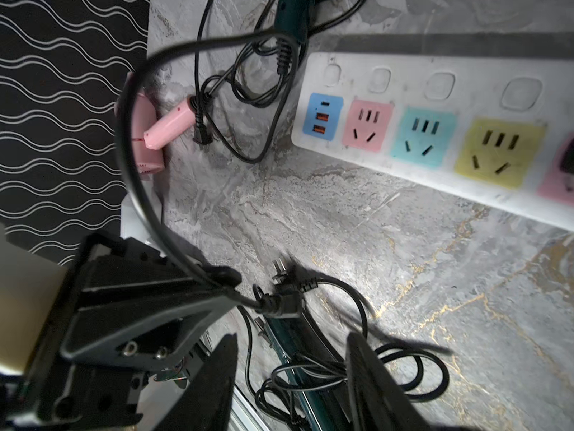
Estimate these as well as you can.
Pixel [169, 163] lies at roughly 440 mm from the camera.
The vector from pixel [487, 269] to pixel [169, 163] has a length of 464 mm.
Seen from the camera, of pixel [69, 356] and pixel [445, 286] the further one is pixel [445, 286].
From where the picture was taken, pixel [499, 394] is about 174 mm away.
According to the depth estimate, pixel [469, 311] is 181 mm from the camera.
